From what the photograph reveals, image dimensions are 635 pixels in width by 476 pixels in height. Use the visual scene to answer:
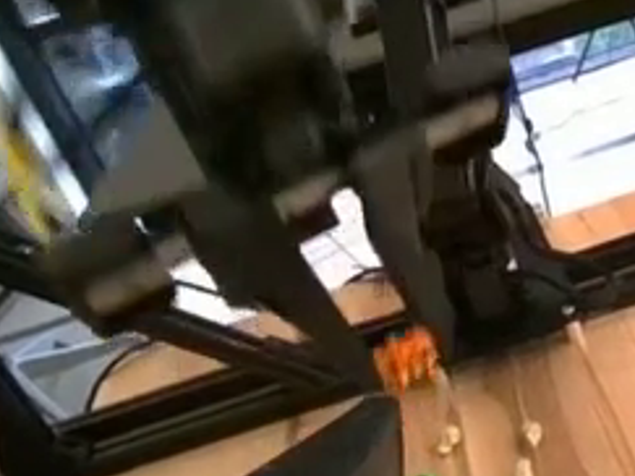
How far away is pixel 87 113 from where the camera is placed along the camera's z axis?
3.662m

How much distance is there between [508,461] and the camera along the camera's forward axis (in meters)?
0.520

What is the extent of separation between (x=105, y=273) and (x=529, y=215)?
16.63 inches

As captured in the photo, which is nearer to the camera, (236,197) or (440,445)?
(236,197)

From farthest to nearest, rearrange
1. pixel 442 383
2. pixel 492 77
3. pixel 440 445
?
pixel 442 383 > pixel 440 445 > pixel 492 77

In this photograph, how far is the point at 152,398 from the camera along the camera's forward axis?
0.725 m

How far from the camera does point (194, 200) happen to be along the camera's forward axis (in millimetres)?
317

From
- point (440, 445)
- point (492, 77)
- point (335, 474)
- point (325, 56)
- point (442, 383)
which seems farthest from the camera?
point (442, 383)

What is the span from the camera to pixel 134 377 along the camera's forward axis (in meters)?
0.793

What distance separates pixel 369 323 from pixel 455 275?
11.0 cm

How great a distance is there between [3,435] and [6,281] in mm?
121

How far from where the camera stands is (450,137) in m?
0.347

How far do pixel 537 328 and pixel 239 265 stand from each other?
35.4 centimetres

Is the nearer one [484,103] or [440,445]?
[484,103]

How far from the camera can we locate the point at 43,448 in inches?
26.63

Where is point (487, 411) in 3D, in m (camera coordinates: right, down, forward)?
(0.116, 0.120, 0.571)

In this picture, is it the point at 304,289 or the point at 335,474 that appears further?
the point at 304,289

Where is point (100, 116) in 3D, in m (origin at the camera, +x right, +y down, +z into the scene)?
(-0.824, -0.475, 3.684)

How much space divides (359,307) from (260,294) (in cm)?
43.7

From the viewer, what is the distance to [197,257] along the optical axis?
0.328 m

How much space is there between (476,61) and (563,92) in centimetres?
330.2

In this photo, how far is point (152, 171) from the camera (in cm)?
114.2

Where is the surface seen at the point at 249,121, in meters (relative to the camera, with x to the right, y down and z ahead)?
(-0.022, -0.040, 0.312)
